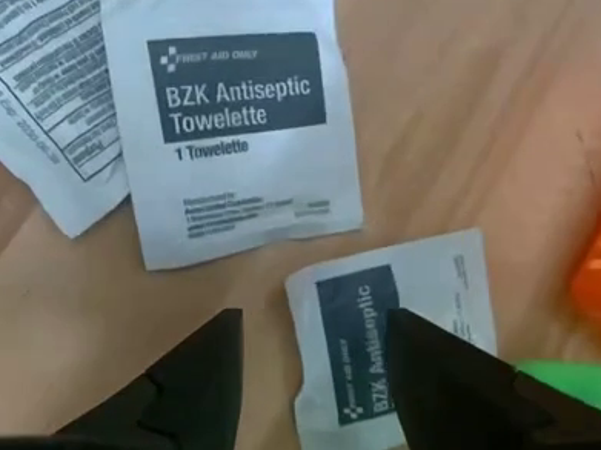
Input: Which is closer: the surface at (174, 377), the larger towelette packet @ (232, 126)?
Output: The surface at (174, 377)
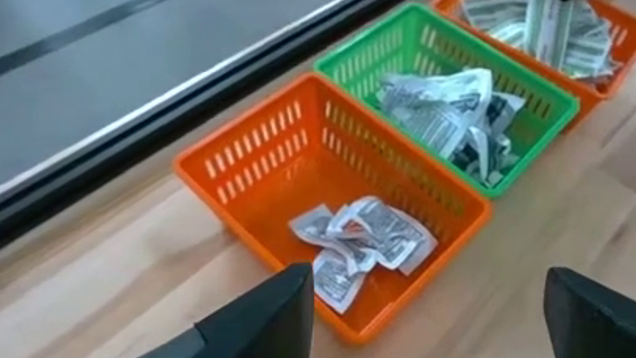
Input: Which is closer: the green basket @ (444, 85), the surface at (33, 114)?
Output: The green basket @ (444, 85)
